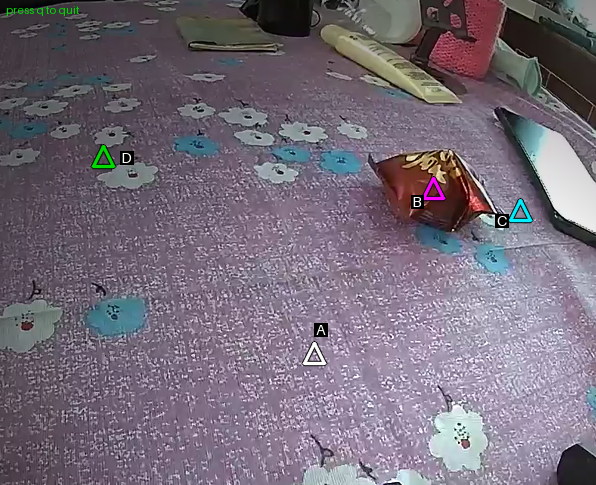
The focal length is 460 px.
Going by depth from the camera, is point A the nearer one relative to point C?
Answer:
yep
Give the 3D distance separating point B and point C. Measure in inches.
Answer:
3.8in
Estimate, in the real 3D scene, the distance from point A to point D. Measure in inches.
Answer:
5.7in
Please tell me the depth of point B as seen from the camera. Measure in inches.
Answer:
8.0in
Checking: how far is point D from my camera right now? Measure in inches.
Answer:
8.3in
